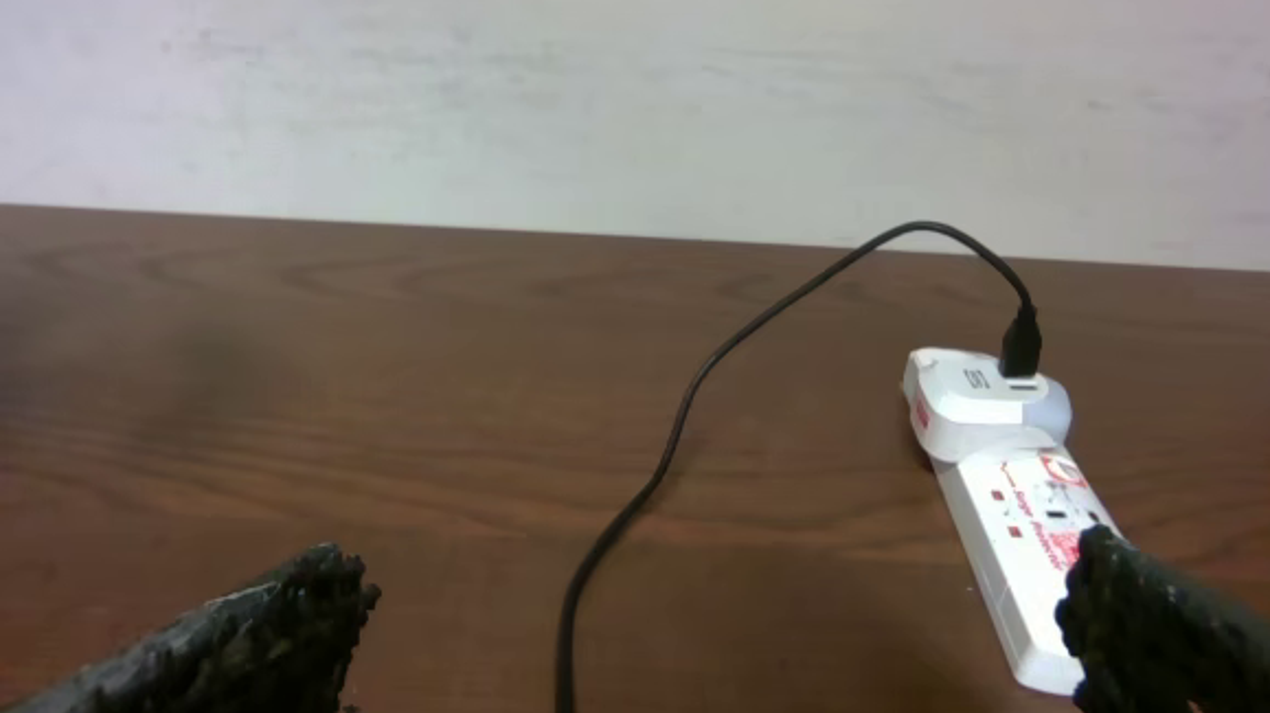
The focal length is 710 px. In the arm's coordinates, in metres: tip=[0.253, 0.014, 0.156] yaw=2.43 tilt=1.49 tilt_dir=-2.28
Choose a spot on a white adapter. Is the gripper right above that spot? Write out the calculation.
White adapter: at (988, 395)
Where the gripper would land: below the image
Gap right in the image ~ 0.138 m
Gap up in the image ~ 0.217 m
Image right, in the arm's axes = (cos(yaw), sin(yaw)) = (cos(2.43), sin(2.43)) = (-0.757, 0.653)
Image up, in the arm's axes = (-sin(yaw), cos(yaw)) = (-0.653, -0.757)
Move = gap right * image right + gap up * image up = 0.138 * (-0.757, 0.653) + 0.217 * (-0.653, -0.757) = (-0.246, -0.074) m
Target = tip + move = (0.253, 0.014) + (-0.246, -0.074) = (0.007, -0.060) m
Distance to move = sqrt((-0.246)**2 + (-0.074)**2) = 0.257 m
Lined up (within 0.02 m)? 0.257 >= 0.02, so no
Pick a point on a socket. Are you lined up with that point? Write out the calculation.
Socket: at (1010, 538)
Where the gripper would land: below the image
Gap right in the image ~ 0.134 m
Gap up in the image ~ 0.157 m
Image right, in the arm's axes = (cos(yaw), sin(yaw)) = (cos(2.43), sin(2.43)) = (-0.757, 0.653)
Image up, in the arm's axes = (-sin(yaw), cos(yaw)) = (-0.653, -0.757)
Move = gap right * image right + gap up * image up = 0.134 * (-0.757, 0.653) + 0.157 * (-0.653, -0.757) = (-0.204, -0.031) m
Target = tip + move = (0.253, 0.014) + (-0.204, -0.031) = (0.049, -0.017) m
Distance to move = sqrt((-0.204)**2 + (-0.031)**2) = 0.206 m
Lined up (within 0.02 m)? 0.206 >= 0.02, so no
